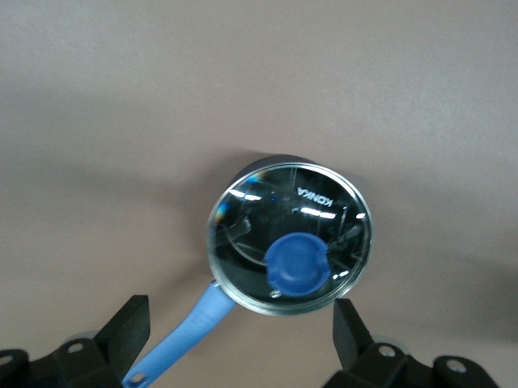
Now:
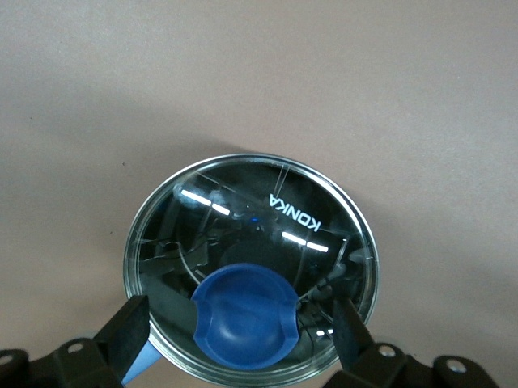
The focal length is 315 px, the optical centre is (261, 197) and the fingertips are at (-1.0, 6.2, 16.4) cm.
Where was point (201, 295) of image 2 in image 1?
[270, 255]
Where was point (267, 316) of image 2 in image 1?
[309, 262]
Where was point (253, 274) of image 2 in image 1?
[299, 238]
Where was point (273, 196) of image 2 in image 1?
[300, 188]
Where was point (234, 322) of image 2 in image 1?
[290, 268]
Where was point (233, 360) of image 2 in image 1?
[293, 291]
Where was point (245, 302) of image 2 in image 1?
[295, 256]
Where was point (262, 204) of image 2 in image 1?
[294, 194]
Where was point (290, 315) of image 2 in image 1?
[323, 259]
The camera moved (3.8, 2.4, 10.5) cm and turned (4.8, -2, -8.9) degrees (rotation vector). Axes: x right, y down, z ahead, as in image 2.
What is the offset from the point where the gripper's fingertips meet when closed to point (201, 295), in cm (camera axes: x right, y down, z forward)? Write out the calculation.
Match in image 1: (270, 255)
Lens distortion: small
With the camera's turn undone = (270, 255) rotated by (-4.8, 2, 8.9) degrees = (270, 284)
Disparity in x = 270 - 201 = 69 px
Pixels from centre = 270 - 261 = 9 px
Depth = (focal length * move right - pixels from centre * move ahead) / disparity = (315 * 3.8 - 9 * 10.5) / 69 = (1197 - 94.5) / 69 = 1102.5 / 69 = 16.0 cm
Right of the camera = (x - centre x) * depth / focal length = (201 - 261) * 16.0 / 315 = -3.0 cm
Down from the camera = (y - centre y) * depth / focal length = (295 - 197) * 16.0 / 315 = 5.0 cm
From the fingertips = (right, down, depth) - fingertips = (-3.0, 5.0, 16.0) - (-1.0, 6.2, 16.4) = (-2.0, -1.2, -0.4) cm
Would the fingertips close on that exact spot? maybe
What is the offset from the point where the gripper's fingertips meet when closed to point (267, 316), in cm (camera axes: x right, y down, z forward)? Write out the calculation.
Match in image 1: (309, 262)
Lens distortion: small
With the camera's turn undone = (309, 262) rotated by (-4.8, 2, 8.9) degrees = (308, 298)
Disparity in x = 308 - 267 = 41 px
Pixels from centre = 308 - 261 = 47 px
Depth = (focal length * move right - pixels from centre * move ahead) / disparity = (315 * 3.8 - 47 * 10.5) / 41 = (1197 - 493.5) / 41 = 703.5 / 41 = 17.2 cm
Right of the camera = (x - centre x) * depth / focal length = (267 - 261) * 17.2 / 315 = 0.3 cm
Down from the camera = (y - centre y) * depth / focal length = (316 - 197) * 17.2 / 315 = 6.5 cm
From the fingertips = (right, down, depth) - fingertips = (0.3, 6.5, 17.2) - (-1.0, 6.2, 16.4) = (1.3, 0.3, 0.8) cm
Would the fingertips close on that exact spot? maybe
